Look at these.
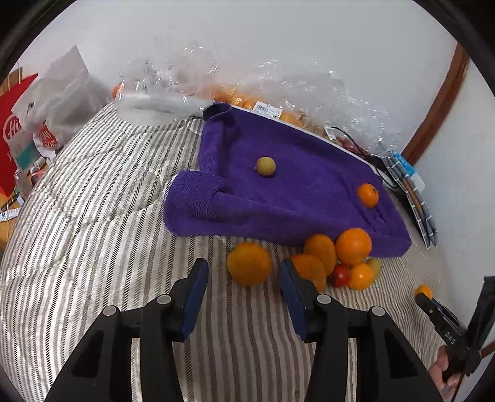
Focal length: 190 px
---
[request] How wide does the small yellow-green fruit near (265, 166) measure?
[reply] I'd put it at 2.5 centimetres.
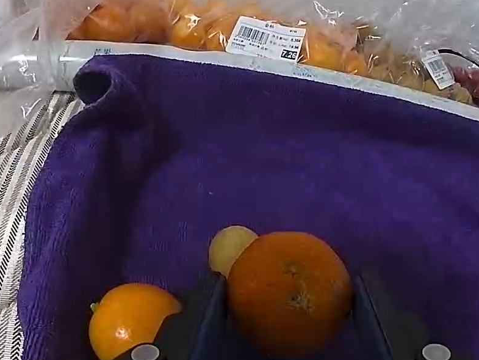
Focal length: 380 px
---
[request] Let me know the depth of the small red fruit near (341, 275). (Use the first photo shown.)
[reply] It's roughly 16.4 centimetres from the lens.
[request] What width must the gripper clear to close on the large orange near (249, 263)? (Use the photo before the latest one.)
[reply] About 3.4 centimetres.
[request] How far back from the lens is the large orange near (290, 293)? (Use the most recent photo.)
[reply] I'd estimate 10.4 centimetres.
